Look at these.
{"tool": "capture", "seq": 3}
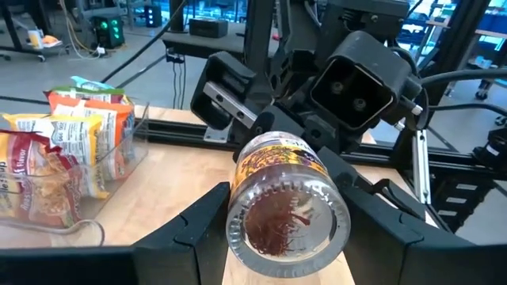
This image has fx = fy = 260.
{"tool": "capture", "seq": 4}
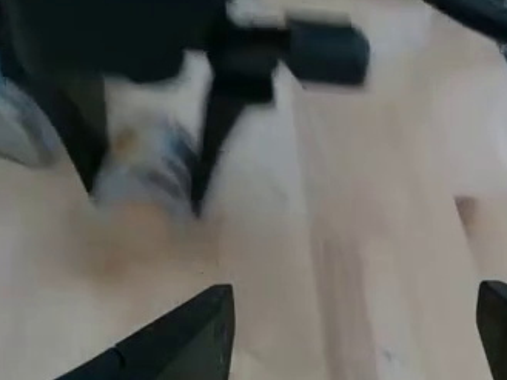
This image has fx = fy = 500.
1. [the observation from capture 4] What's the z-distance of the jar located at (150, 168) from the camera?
22.6 cm
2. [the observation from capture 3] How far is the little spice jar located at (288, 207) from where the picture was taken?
8.1 cm
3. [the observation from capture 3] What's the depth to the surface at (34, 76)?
260.5 cm
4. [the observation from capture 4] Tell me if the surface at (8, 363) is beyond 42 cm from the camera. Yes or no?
No
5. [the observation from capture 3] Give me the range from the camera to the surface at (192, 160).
49.2 cm
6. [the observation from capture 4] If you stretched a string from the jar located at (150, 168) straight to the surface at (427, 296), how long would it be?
15.2 cm
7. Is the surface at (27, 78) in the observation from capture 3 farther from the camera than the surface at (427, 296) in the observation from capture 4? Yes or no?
Yes
